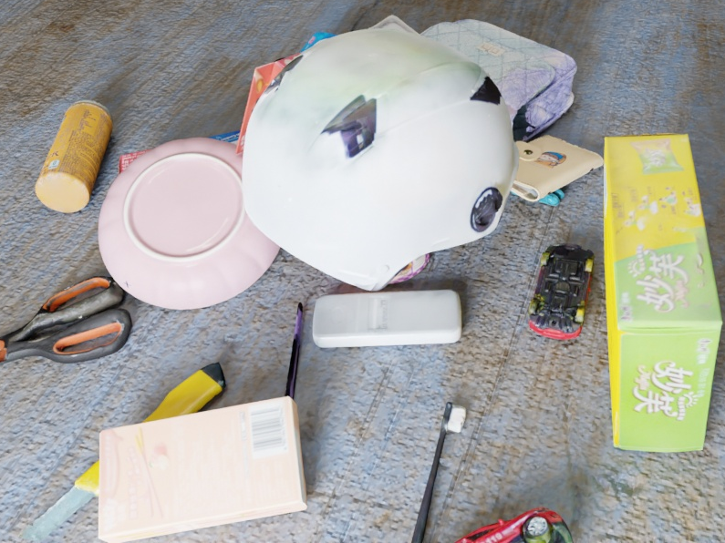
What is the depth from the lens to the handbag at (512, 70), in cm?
98.7
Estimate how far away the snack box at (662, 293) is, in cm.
67.0
